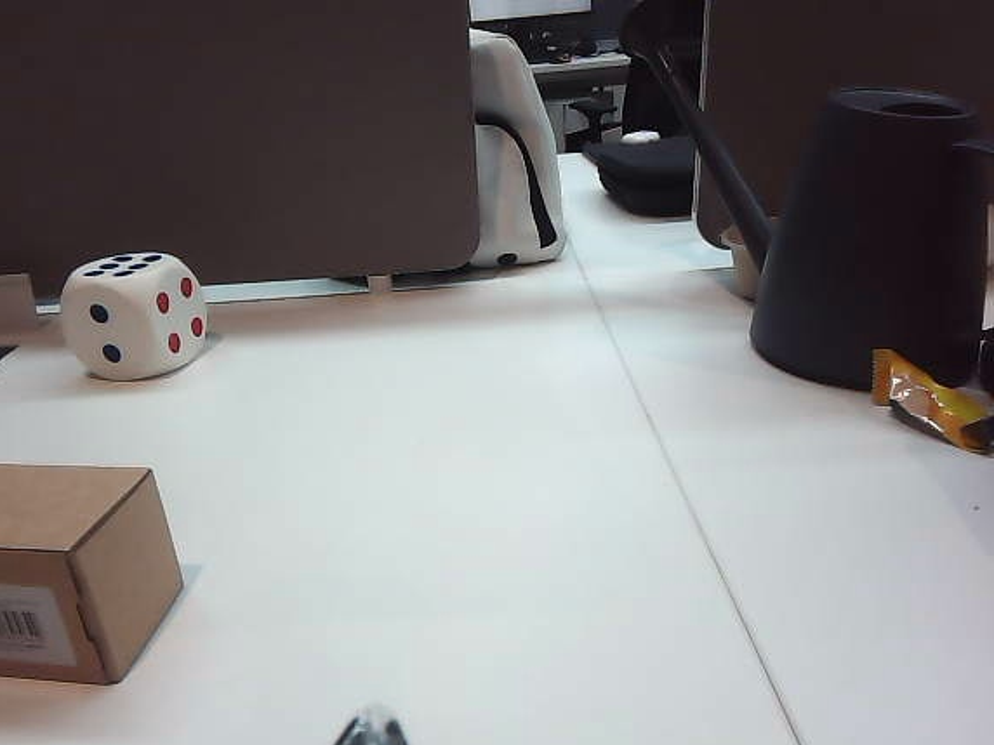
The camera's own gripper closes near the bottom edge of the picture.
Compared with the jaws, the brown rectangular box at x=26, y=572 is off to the left.
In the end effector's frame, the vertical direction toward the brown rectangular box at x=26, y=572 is down.
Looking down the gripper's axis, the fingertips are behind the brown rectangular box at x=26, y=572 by 166 mm.
